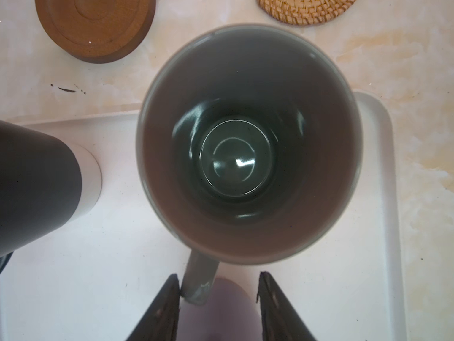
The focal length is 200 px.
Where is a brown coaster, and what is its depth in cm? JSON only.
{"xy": [98, 30], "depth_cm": 18.3}
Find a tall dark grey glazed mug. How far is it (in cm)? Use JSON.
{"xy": [15, 182], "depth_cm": 10.3}
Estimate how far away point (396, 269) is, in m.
0.175
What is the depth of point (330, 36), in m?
0.182
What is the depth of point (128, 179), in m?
0.190
